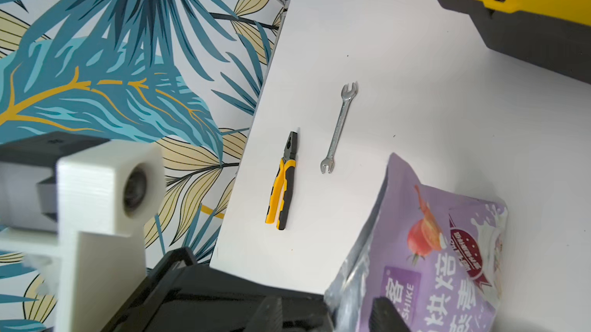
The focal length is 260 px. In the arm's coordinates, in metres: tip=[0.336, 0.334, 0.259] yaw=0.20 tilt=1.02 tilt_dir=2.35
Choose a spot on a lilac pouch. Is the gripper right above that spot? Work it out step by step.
Lilac pouch: at (422, 259)
Spot straight below the gripper: (403, 294)
Error right in the image ~ 0.008 m
Error up in the image ~ 0.017 m
Image right, in the arm's axes = (cos(yaw), sin(yaw)) = (cos(0.20), sin(0.20)) = (0.980, 0.199)
Image up, in the arm's axes = (-sin(yaw), cos(yaw)) = (-0.199, 0.980)
Move = error right * image right + error up * image up = 0.008 * (0.980, 0.199) + 0.017 * (-0.199, 0.980) = (0.004, 0.018) m
Target = tip + move = (0.336, 0.334) + (0.004, 0.018) = (0.340, 0.352) m
Distance to move = sqrt(0.004**2 + 0.018**2) = 0.018 m
Lined up (within 0.02 m)? 0.018 < 0.02, so yes
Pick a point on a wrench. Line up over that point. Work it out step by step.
Wrench: at (347, 93)
Spot straight below the gripper: (403, 294)
Error right in the image ~ -0.158 m
Error up in the image ~ 0.264 m
Image right, in the arm's axes = (cos(yaw), sin(yaw)) = (cos(0.20), sin(0.20)) = (0.980, 0.199)
Image up, in the arm's axes = (-sin(yaw), cos(yaw)) = (-0.199, 0.980)
Move = error right * image right + error up * image up = -0.158 * (0.980, 0.199) + 0.264 * (-0.199, 0.980) = (-0.207, 0.227) m
Target = tip + move = (0.336, 0.334) + (-0.207, 0.227) = (0.129, 0.561) m
Distance to move = sqrt((-0.207)**2 + 0.227**2) = 0.307 m
Lined up to begin with (within 0.02 m)? 0.307 >= 0.02, so no
